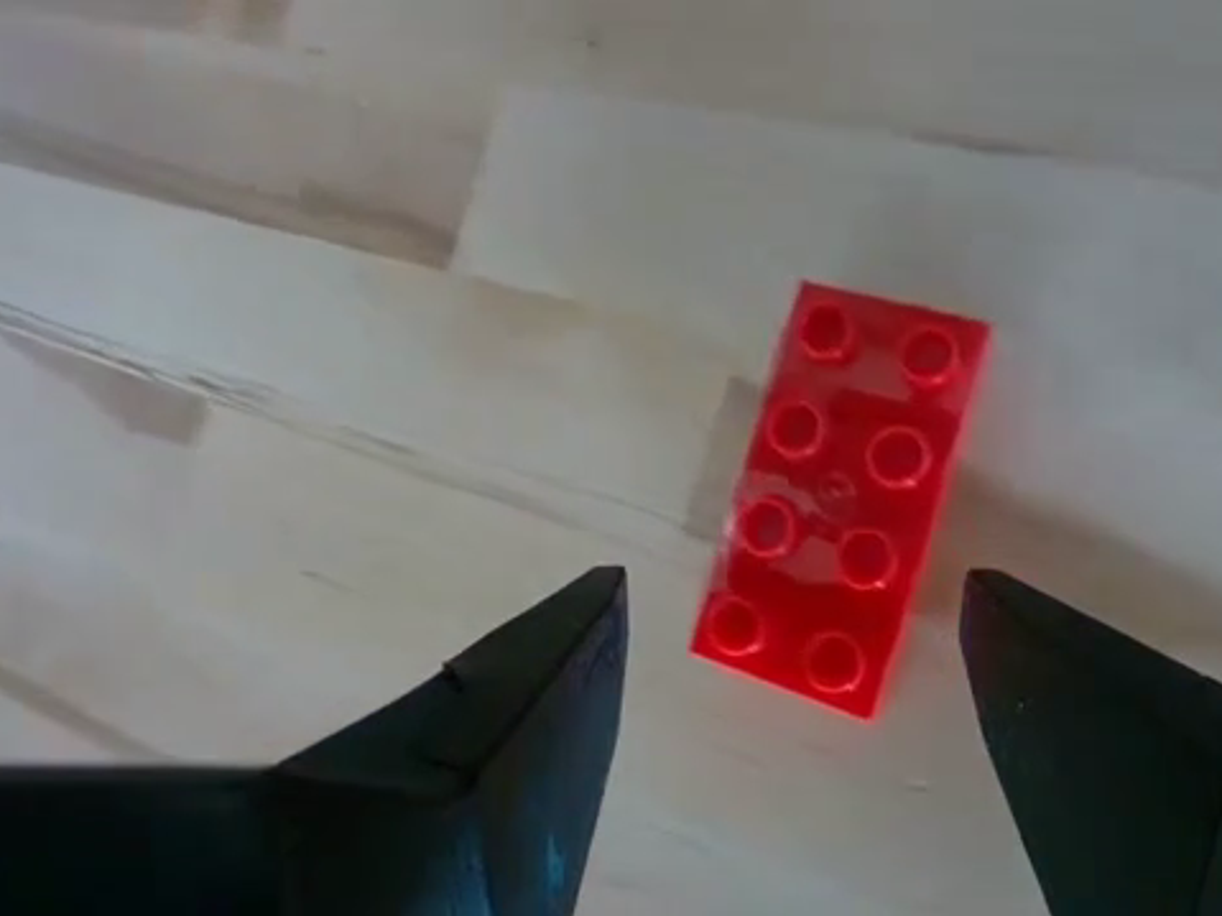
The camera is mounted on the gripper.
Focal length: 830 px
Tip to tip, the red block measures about 2.4 in.
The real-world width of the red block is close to 1.2 in.
